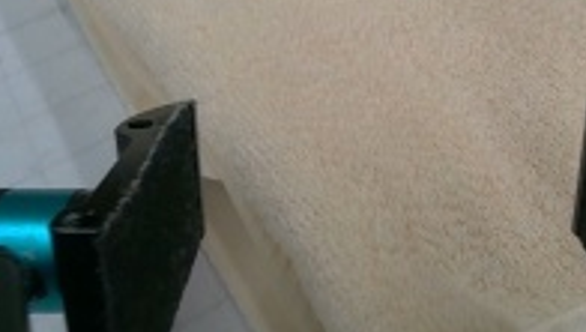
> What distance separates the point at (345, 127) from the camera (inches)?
6.1 inches
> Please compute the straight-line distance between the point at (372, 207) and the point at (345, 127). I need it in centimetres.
2.8 centimetres
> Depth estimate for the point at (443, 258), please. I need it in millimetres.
121 millimetres
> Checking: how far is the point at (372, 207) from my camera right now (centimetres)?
13.4 centimetres
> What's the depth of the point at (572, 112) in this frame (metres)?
0.154 metres
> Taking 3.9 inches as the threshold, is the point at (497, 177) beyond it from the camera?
yes
